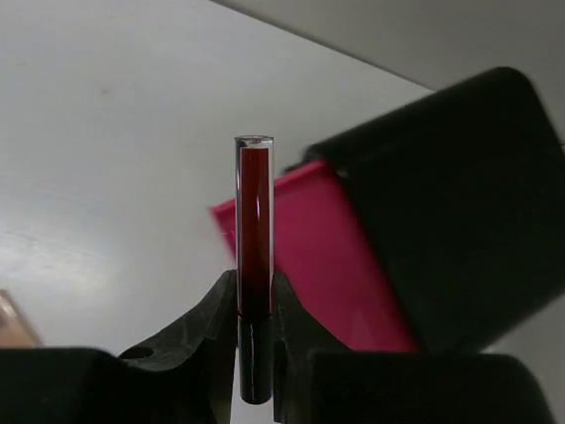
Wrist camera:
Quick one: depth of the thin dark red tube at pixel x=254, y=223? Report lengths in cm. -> The depth is 13.0 centimeters.
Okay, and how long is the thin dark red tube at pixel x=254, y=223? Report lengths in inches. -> around 3.7 inches
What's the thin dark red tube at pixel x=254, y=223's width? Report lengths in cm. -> I'd put it at 1.2 centimeters.
